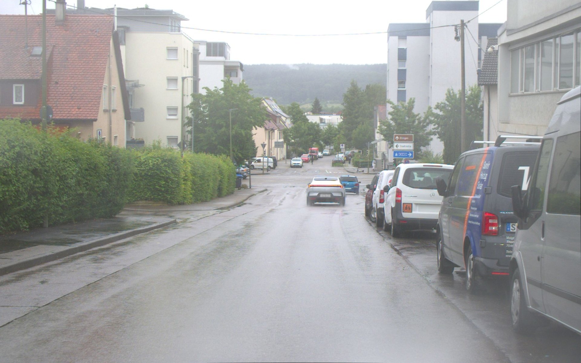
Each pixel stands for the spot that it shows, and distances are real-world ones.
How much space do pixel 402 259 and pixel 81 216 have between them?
8.57m

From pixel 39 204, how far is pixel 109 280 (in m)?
8.67

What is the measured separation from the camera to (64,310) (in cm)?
1149

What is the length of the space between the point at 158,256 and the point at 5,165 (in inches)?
139

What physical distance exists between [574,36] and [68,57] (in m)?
27.3

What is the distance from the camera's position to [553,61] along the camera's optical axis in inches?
1444

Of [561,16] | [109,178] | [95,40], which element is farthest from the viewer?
[95,40]

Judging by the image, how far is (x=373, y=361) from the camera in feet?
27.8

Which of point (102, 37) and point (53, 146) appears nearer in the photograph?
point (53, 146)

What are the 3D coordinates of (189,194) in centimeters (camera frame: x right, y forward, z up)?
(-469, 4930, -77)

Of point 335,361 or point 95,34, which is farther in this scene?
point 95,34

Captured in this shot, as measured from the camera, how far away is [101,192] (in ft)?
93.4

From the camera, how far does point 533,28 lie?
37.7 m

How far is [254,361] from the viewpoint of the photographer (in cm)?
826

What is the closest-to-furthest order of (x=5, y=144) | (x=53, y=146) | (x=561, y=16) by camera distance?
1. (x=5, y=144)
2. (x=53, y=146)
3. (x=561, y=16)

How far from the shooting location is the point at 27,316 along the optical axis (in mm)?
11253

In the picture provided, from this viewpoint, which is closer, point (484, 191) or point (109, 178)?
point (484, 191)

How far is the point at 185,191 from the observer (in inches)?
1911

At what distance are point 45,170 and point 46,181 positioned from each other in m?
0.33

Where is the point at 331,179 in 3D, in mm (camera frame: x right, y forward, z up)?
(2226, 53602, -106)

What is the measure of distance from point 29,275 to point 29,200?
6766 millimetres

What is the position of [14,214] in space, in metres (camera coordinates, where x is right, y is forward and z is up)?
(-5.82, 22.04, -0.78)

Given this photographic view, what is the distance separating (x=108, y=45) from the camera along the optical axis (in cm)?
5189
